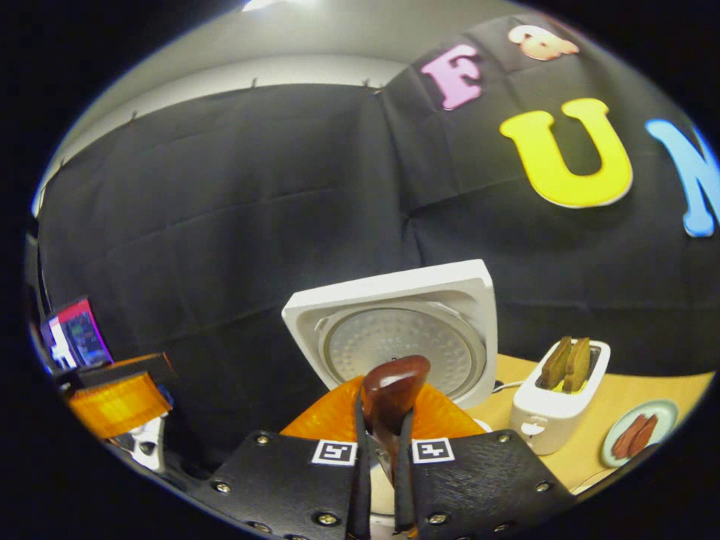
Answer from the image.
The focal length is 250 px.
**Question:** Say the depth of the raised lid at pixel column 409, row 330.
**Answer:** Estimated at 9.1 in.

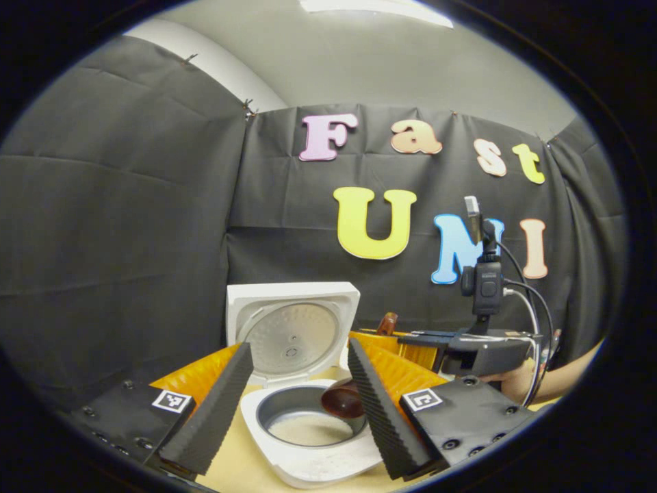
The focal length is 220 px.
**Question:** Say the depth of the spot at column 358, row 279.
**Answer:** Estimated at 34.6 in.

